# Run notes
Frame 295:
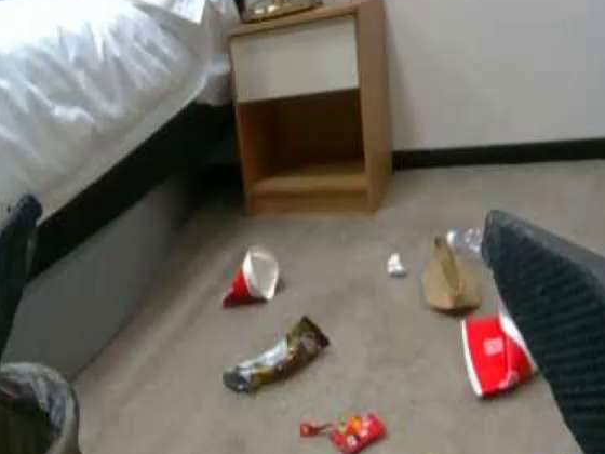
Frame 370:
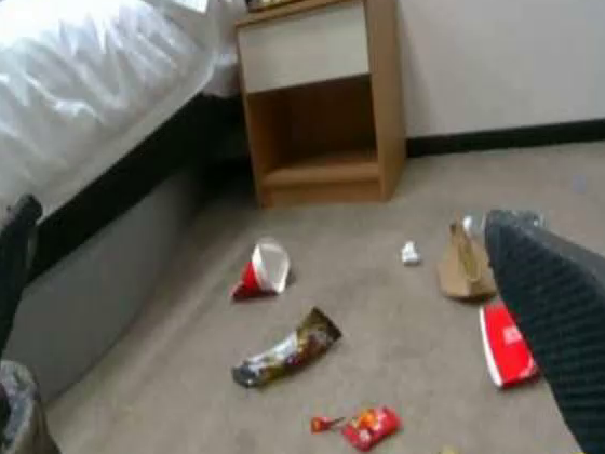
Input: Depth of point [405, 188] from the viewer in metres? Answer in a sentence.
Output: Point [405, 188] sits 1.53 m from the camera.
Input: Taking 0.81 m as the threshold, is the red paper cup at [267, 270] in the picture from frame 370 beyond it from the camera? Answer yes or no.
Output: yes
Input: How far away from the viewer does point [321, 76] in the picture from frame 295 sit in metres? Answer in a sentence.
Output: Along the camera's viewing axis, point [321, 76] in the picture from frame 295 is 1.42 m out.
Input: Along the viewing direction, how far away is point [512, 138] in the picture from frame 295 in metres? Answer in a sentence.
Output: Point [512, 138] in the picture from frame 295 sits 1.64 m from the camera.
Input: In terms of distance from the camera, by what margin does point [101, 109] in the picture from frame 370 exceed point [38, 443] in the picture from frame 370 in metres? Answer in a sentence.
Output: The additional distance from the camera to point [101, 109] in the picture from frame 370, beyond point [38, 443] in the picture from frame 370, is 0.61 m.
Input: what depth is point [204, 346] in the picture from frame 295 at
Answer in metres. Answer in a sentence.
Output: The camera is separated from point [204, 346] in the picture from frame 295 by 1.07 m.
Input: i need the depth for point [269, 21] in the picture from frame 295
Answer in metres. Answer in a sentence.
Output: The camera is separated from point [269, 21] in the picture from frame 295 by 1.44 m.
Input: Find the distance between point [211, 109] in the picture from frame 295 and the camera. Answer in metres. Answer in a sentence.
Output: From where the picture was taken, point [211, 109] in the picture from frame 295 is about 1.53 m away.
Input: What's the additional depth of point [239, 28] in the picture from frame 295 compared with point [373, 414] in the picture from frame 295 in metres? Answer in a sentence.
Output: From the viewpoint, point [239, 28] in the picture from frame 295 is farther than point [373, 414] in the picture from frame 295 by approximately 0.62 m.
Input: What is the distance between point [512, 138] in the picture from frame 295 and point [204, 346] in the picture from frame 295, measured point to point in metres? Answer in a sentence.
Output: The Euclidean distance from point [512, 138] in the picture from frame 295 to point [204, 346] in the picture from frame 295 measures 1.05 m.
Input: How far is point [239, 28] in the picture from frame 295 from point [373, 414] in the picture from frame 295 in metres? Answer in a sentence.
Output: In the real scene, point [239, 28] in the picture from frame 295 and point [373, 414] in the picture from frame 295 are separated by 0.93 m, point to point.
